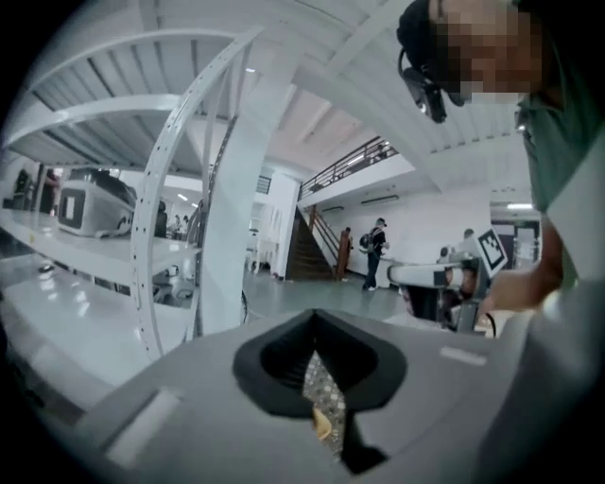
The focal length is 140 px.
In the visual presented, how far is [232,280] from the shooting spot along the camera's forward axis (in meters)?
0.680

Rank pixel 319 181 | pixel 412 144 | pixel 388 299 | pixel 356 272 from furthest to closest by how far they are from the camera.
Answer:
pixel 319 181 > pixel 356 272 > pixel 388 299 > pixel 412 144

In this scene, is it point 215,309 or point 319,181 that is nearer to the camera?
point 215,309

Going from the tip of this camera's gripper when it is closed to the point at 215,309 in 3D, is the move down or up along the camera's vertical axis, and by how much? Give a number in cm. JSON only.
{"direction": "down", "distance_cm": 31.3}

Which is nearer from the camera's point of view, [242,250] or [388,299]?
[242,250]

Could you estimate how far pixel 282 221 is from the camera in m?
3.066

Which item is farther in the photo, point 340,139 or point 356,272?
point 340,139

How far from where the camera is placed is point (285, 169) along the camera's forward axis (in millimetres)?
6587

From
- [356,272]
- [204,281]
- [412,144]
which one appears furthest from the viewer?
[356,272]

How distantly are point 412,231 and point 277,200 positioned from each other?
3534mm

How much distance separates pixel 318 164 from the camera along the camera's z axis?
21.579ft

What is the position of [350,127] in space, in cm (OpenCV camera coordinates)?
(172.1, -458.2, 467.8)

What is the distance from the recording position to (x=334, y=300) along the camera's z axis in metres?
2.036

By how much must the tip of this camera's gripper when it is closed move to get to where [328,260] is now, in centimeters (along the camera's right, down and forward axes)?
(66.1, 54.6, 430.0)

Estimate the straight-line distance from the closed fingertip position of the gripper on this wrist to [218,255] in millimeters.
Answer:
698

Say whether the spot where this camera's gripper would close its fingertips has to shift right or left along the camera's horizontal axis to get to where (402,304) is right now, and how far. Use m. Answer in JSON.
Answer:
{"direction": "right", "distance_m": 1.620}

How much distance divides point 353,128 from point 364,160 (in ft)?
8.739

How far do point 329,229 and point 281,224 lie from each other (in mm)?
1722

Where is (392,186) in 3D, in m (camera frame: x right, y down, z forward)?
(2.190, -1.403, 3.203)

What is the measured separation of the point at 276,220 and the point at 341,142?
497.0cm

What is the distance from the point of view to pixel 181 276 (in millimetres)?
1749

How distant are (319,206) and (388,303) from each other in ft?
13.759

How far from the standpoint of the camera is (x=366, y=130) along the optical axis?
4.538 metres

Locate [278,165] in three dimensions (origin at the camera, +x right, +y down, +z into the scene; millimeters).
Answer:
(-1380, -3629, 6300)

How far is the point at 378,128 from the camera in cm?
133.3

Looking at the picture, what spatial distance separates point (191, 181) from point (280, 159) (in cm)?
385.0

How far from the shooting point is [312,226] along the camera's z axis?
4865 millimetres
